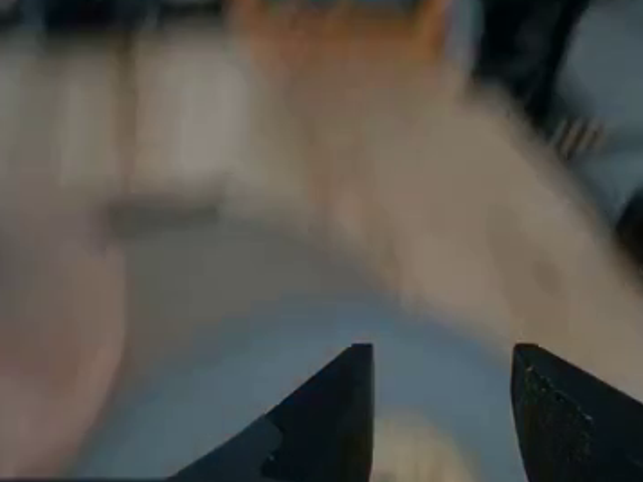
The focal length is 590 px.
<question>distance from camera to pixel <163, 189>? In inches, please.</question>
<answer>Around 17.9 inches.</answer>
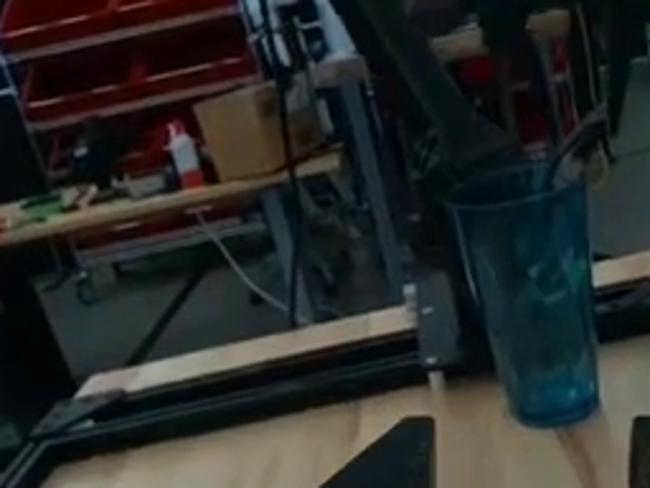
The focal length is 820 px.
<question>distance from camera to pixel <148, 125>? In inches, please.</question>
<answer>Around 150.8 inches.</answer>
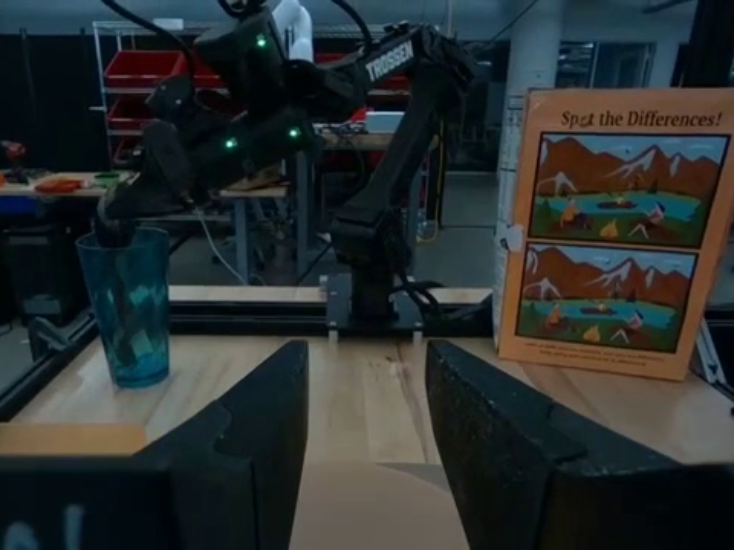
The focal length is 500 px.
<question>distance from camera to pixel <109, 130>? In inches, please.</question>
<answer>Around 136.8 inches.</answer>
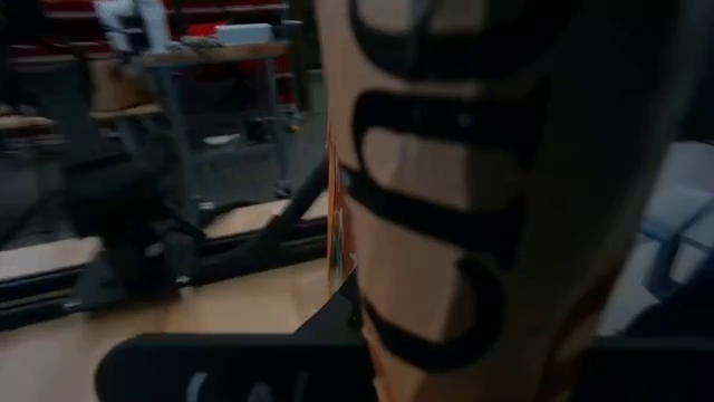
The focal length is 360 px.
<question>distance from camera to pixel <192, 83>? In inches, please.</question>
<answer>Around 92.1 inches.</answer>
